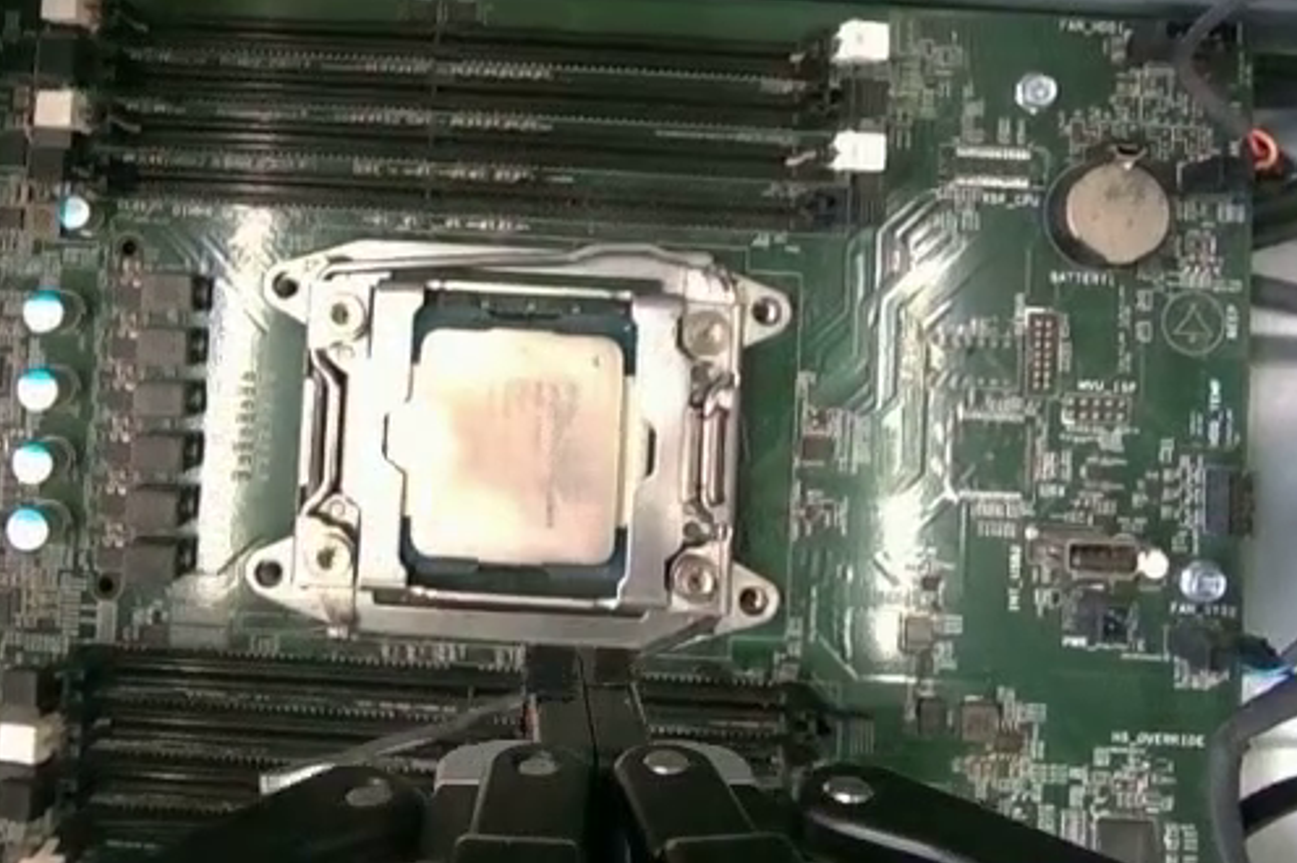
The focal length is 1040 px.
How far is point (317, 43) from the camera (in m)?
0.203
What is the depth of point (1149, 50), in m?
0.205
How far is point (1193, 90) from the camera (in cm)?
19.0
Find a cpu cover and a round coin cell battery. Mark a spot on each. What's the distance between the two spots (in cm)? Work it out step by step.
Cpu cover: at (709, 445), depth: about 19.6 cm
Round coin cell battery: at (1115, 207), depth: about 19.8 cm
Difference across the image: about 9.1 cm
Depth difference = 19.8 - 19.6 = 0.2 cm
Distance = sqrt(difference across the image^2 + depth difference^2) = sqrt(9.1^2 + 0.2^2) = 9.1 cm
